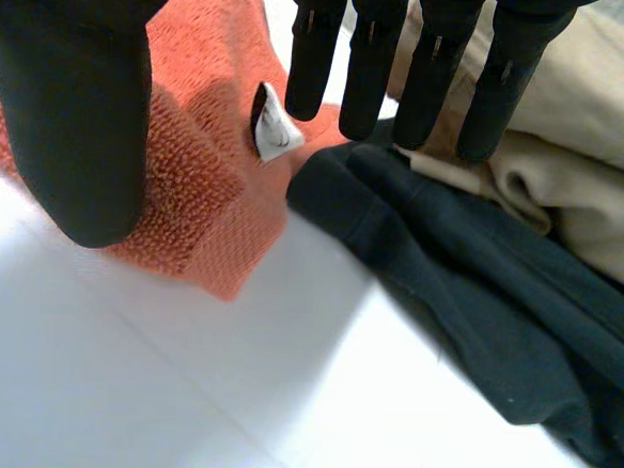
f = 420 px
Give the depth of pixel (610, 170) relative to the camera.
6.4 inches.
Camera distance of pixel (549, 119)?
6.1 inches.
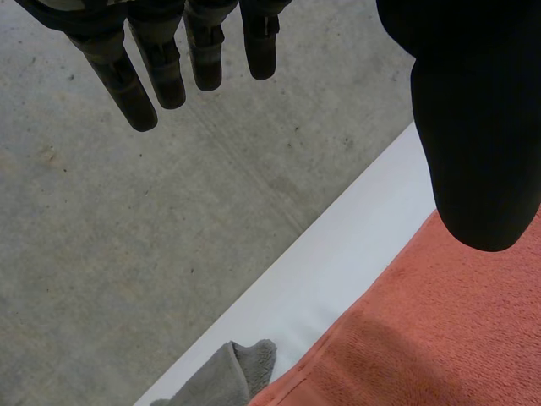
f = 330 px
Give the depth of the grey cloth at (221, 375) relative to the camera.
14.5 inches.
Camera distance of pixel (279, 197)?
26.1 inches.
